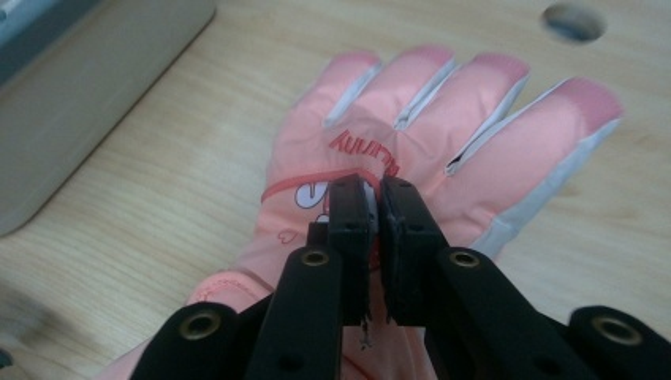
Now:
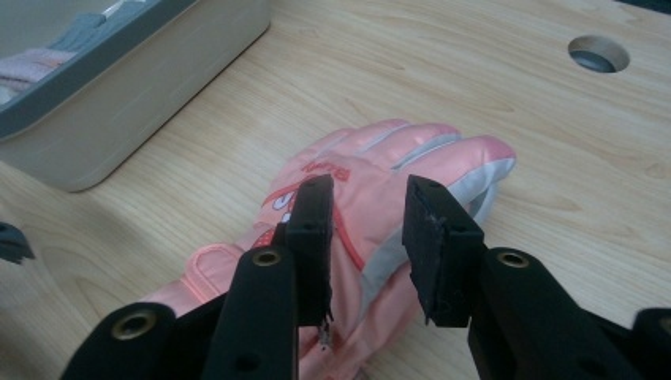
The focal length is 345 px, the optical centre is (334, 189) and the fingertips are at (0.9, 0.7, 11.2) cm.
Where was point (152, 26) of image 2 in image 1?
[68, 22]
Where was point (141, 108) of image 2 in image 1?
[68, 126]
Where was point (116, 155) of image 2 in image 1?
[43, 188]
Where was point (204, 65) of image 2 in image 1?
[143, 66]
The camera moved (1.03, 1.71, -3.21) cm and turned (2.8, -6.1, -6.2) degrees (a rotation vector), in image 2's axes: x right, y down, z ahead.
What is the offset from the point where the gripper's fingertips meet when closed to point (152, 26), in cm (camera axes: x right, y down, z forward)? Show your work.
Match in image 1: (68, 22)
Lens distortion: small
Corrected for the turn = (68, 22) rotated by (-2.8, 6.1, 6.2) degrees = (144, 30)
Disparity in x = 144 - 152 = -8 px, too small to triangulate
Depth by eye ≈ 22.9 cm
Right of the camera ≈ -12.2 cm
Down from the camera ≈ -11.0 cm
Offset = (right, down, depth) - fingertips = (-12.2, -11.0, 22.9) - (0.9, 0.7, 11.2) = (-13.1, -11.7, 11.7) cm
Would the fingertips close on that exact spot? no
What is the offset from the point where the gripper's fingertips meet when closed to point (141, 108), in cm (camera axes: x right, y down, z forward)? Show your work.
Match in image 1: (68, 126)
Lens distortion: small
Corrected for the turn = (68, 126) rotated by (-2.8, 6.1, 6.2) degrees = (131, 123)
Disparity in y = 123 - 108 = 15 px
Pixels from centre = 123 - 189 = -66 px
Depth = (focal length * move down - pixels from centre * move ahead) / disparity = (345 * 1.71 - (-66) * (-3.21)) / 15 = (589.95 - 211.86) / 15 = 378.09 / 15 = 25.2 cm
Right of the camera = (x - centre x) * depth / focal length = (141 - 334) * 25.2 / 345 = -14.1 cm
Down from the camera = (y - centre y) * depth / focal length = (108 - 189) * 25.2 / 345 = -5.9 cm
Offset = (right, down, depth) - fingertips = (-14.1, -5.9, 25.2) - (0.9, 0.7, 11.2) = (-15.0, -6.6, 14.0) cm
Would the fingertips close on that exact spot? no
